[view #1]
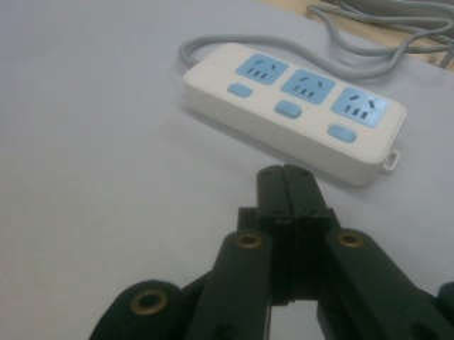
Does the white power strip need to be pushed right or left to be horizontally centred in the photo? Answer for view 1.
left
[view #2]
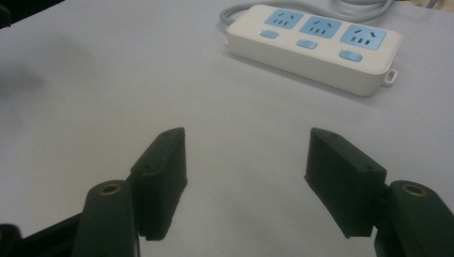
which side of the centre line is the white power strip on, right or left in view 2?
right
